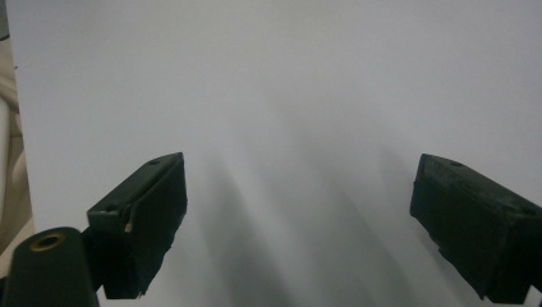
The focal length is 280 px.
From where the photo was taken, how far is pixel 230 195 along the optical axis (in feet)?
0.434

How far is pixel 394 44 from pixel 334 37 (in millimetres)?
37

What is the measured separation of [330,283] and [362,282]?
0.51 inches

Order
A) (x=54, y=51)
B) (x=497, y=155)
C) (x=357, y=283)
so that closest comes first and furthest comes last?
(x=357, y=283)
(x=497, y=155)
(x=54, y=51)

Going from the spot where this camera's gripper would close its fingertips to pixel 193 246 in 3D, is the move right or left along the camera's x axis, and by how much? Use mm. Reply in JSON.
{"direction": "left", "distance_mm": 43}

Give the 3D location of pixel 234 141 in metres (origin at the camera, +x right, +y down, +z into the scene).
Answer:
(-0.019, -0.006, 0.146)

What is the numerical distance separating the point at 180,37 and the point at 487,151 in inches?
7.52

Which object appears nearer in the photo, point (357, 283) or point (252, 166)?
point (357, 283)

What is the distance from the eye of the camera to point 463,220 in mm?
72

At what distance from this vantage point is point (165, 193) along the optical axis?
0.246 ft

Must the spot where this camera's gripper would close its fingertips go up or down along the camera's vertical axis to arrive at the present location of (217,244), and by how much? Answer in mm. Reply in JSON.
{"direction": "down", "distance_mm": 34}

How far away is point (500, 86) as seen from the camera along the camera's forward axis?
6.04 inches

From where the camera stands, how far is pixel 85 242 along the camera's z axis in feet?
0.197

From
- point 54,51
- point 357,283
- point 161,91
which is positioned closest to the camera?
point 357,283

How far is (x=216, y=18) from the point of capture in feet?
0.636

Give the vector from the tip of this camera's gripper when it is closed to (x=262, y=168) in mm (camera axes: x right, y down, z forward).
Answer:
(-13, 1, 25)

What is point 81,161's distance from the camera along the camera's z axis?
5.72 inches

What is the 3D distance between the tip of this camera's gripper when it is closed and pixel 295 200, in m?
0.023

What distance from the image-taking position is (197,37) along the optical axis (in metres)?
0.186

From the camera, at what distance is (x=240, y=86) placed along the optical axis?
0.163 meters

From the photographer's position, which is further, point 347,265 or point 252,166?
point 252,166

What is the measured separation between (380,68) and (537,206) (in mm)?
120

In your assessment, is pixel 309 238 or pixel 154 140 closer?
pixel 309 238

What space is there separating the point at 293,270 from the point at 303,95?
0.093 m

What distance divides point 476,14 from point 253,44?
14.8 cm

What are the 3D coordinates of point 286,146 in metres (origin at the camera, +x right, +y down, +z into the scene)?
(0.008, -0.003, 0.143)

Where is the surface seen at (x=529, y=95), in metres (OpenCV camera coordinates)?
(0.140, -0.031, 0.149)
